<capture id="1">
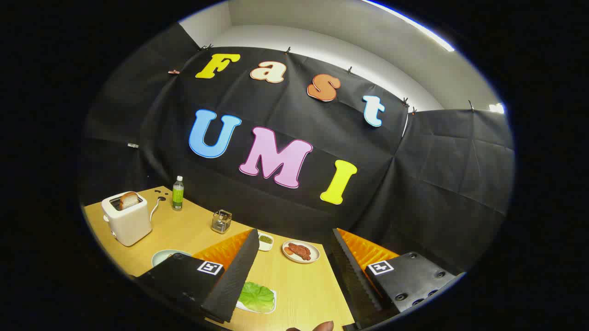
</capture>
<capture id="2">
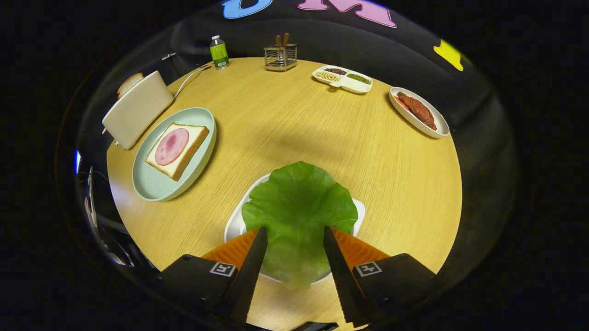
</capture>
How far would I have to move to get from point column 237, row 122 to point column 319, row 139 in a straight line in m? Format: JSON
{"answer_m": 0.165}
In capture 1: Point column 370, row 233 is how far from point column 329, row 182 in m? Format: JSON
{"answer_m": 0.465}
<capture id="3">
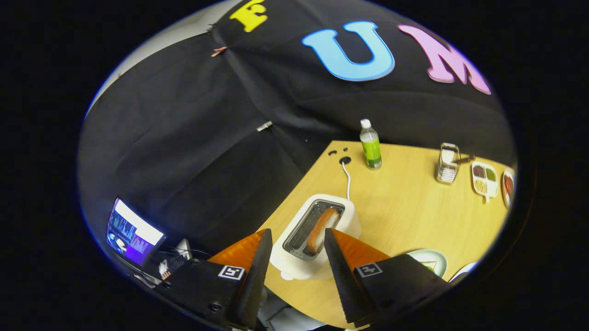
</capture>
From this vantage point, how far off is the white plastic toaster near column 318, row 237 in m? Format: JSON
{"answer_m": 0.239}
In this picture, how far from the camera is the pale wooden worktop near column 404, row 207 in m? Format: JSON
{"answer_m": 0.366}
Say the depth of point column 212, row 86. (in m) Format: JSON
{"answer_m": 0.614}
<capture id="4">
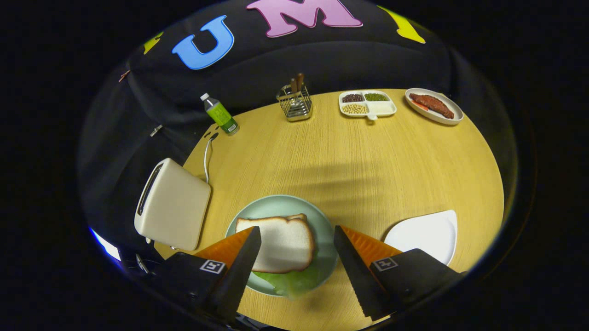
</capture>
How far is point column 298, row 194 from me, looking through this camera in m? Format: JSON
{"answer_m": 0.287}
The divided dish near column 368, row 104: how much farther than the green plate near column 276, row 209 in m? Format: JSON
{"answer_m": 0.084}
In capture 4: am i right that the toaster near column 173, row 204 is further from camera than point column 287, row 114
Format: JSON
{"answer": false}
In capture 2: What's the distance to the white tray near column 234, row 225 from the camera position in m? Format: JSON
{"answer_m": 0.170}
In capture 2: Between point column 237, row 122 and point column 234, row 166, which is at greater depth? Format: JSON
{"answer": "point column 237, row 122"}
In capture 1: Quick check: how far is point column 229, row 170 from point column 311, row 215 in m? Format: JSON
{"answer_m": 0.567}
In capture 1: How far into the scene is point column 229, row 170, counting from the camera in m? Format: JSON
{"answer_m": 0.802}
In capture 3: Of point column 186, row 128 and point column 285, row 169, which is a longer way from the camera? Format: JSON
{"answer": "point column 285, row 169"}
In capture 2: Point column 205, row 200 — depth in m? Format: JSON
{"answer_m": 0.191}
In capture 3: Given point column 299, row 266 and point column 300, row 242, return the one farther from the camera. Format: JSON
{"answer": "point column 300, row 242"}
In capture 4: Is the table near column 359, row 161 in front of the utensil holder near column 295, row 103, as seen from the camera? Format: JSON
{"answer": true}
